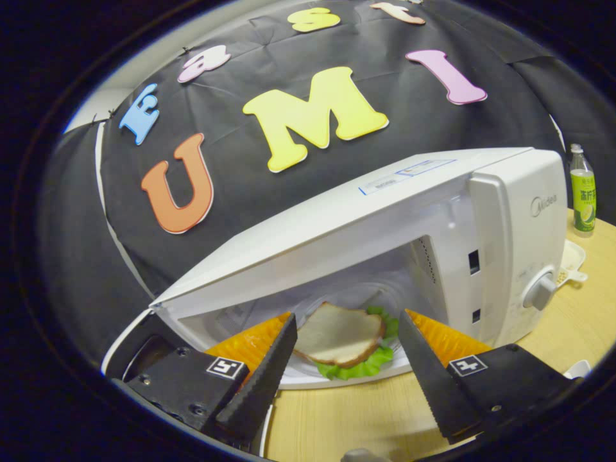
depth excess of the spot at (210, 329) over the spot at (205, 286): 6.2 cm
Euclidean distance the spot at (455, 309) to the spot at (296, 270): 14.0 cm
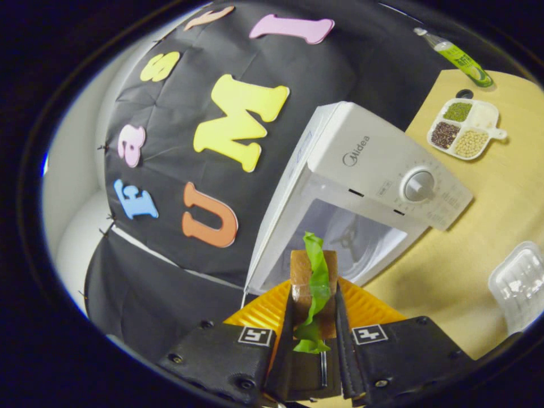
depth excess of the spot at (412, 283) over the spot at (304, 313): 10.8 cm
Euclidean distance the spot at (419, 264) to the spot at (304, 313): 25.2 cm
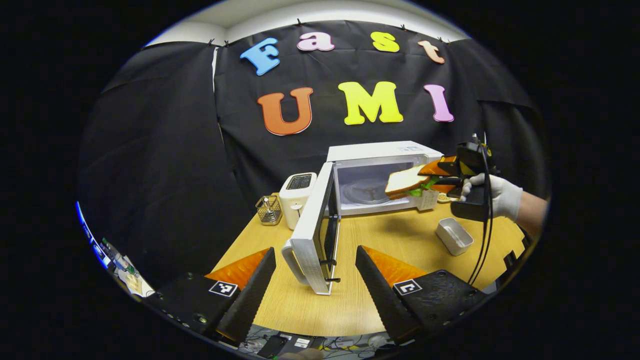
Euclidean distance the spot at (276, 212) to the spot at (436, 206): 64.7 cm
